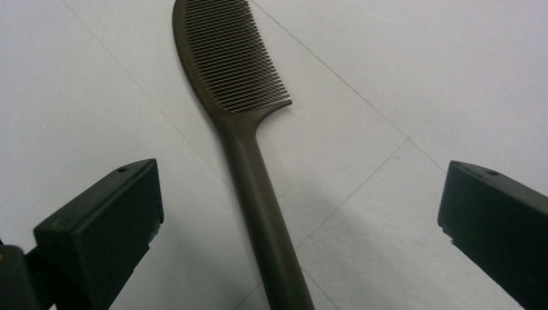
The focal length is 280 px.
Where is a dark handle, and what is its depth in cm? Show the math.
Pixel: (286, 288)
Edge pixels: (249, 230), (282, 219)
Apparent size = √((282 - 249)² + (230 - 219)²) = 35 px
True size ≈ 1.8 cm
Depth = focal length · true size / apparent size = 280 · 1.8 / 35 = 14.4 cm
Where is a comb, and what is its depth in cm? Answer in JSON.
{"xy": [241, 92], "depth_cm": 16.6}
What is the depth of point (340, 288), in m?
0.141
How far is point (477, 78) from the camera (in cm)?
16.7
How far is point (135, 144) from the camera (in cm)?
16.3
